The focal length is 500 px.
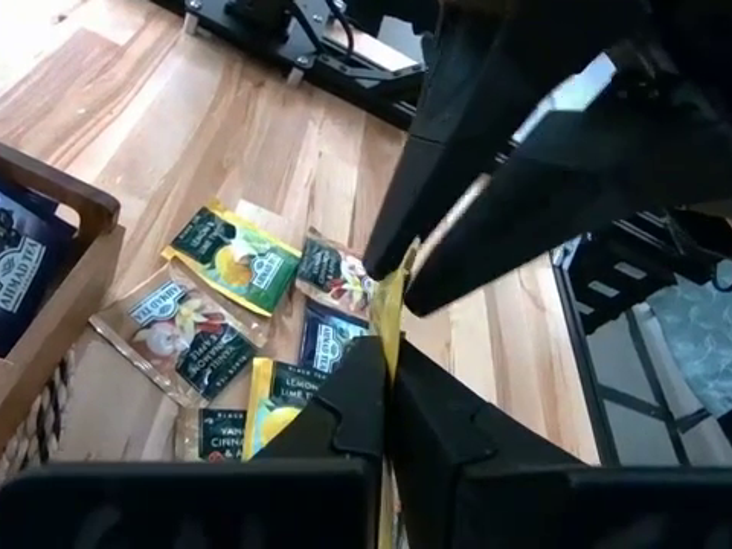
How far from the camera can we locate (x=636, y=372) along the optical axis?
2.070 m

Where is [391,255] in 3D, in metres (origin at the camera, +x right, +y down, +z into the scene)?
(0.006, -0.004, 0.115)

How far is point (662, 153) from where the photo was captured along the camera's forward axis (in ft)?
0.345

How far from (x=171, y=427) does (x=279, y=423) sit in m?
0.055

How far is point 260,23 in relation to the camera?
46.6 cm

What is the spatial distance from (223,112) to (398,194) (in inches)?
13.25

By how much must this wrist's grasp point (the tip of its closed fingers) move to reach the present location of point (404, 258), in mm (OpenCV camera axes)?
(3, -24, 5)

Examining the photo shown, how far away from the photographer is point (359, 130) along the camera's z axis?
49.0cm

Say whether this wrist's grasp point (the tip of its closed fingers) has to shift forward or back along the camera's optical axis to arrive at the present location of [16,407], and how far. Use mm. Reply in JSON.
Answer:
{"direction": "forward", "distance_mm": 77}

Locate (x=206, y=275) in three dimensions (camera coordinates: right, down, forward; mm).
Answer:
(-98, 1, 300)

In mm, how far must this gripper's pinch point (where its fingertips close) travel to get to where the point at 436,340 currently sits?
264

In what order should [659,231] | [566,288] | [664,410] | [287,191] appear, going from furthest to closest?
[664,410], [659,231], [566,288], [287,191]

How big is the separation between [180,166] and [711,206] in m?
0.320

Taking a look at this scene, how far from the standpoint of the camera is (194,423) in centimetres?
24.5

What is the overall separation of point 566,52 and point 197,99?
1.200ft

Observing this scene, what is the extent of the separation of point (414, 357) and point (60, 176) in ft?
0.631

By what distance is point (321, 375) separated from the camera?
295 mm

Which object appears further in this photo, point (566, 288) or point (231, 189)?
point (566, 288)

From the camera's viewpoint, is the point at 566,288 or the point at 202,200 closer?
the point at 202,200

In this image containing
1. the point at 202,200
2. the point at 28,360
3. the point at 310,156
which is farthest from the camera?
the point at 310,156

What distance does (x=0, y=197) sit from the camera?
0.649 ft

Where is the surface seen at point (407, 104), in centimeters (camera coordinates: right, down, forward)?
(4.4, -17.9, 52.4)

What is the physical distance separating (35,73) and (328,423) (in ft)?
1.253

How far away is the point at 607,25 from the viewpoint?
0.091 meters

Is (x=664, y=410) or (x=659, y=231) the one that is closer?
(x=659, y=231)

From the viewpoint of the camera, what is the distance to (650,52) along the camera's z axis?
0.376 ft

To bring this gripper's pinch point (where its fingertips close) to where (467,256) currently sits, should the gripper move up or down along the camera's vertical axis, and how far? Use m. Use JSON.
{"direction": "up", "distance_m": 0.024}
